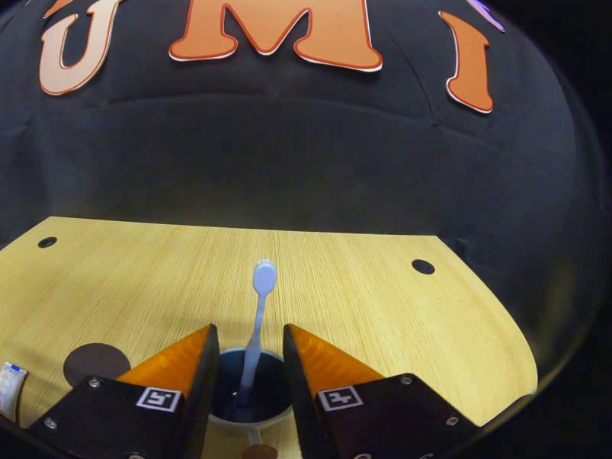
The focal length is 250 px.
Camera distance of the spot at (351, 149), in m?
0.422 m.
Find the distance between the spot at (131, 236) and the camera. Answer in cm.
39.5 cm.
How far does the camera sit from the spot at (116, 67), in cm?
24.4 cm.
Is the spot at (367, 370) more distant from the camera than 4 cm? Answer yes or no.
Yes.
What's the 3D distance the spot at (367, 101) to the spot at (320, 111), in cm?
9.1 cm.
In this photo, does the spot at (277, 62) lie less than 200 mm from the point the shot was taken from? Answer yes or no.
No.
